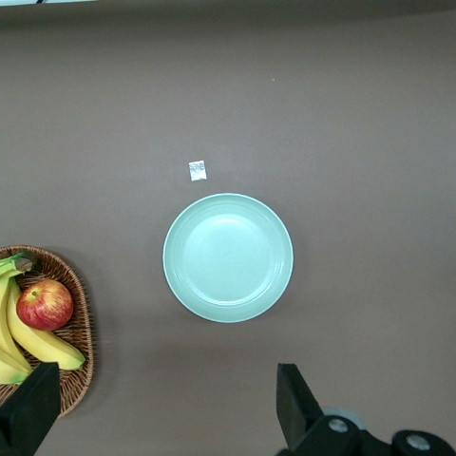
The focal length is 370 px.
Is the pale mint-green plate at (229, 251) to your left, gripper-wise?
No.
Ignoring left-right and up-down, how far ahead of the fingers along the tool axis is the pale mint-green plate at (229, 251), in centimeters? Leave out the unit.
41.5
